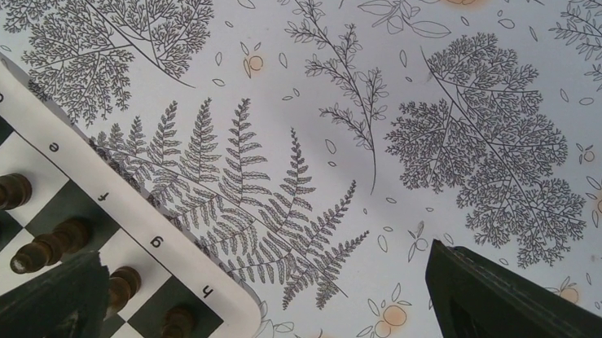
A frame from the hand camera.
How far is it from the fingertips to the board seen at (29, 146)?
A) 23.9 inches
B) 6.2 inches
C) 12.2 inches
B

